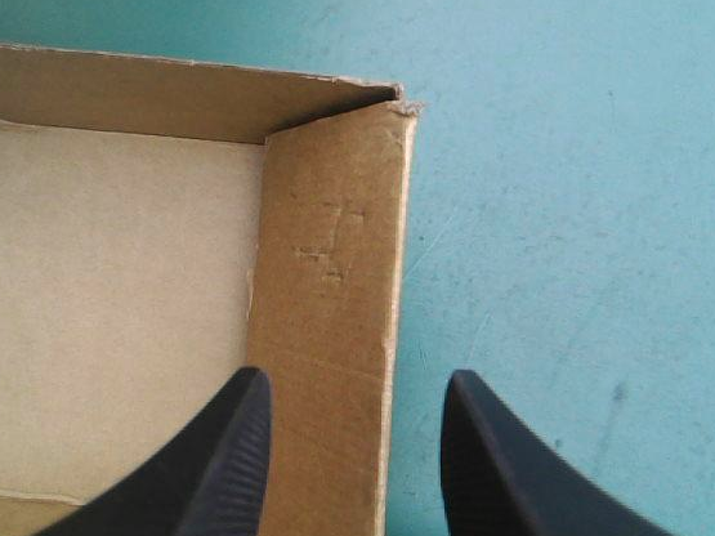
**Question:** Does the spot at [367, 334] appear deeper in the image than the spot at [503, 80]?
A. Yes B. No
**Answer:** B

**Question:** Please verify whether the lens is less than 17 cm from the spot at [593, 138].
A. No B. Yes
**Answer:** A

**Question:** Along the viewing direction, how far away is the spot at [697, 467]?
A. 9.3 cm B. 30.7 cm C. 5.2 cm D. 16.9 cm
**Answer:** B

**Question:** For the spot at [522, 169] and the spot at [572, 488], whose distance to the camera is larger?
A. the spot at [522, 169] B. the spot at [572, 488]
**Answer:** A

**Question:** How far does the camera sit from the spot at [117, 166]?
A. 53.6 cm B. 30.5 cm C. 17.4 cm
**Answer:** B

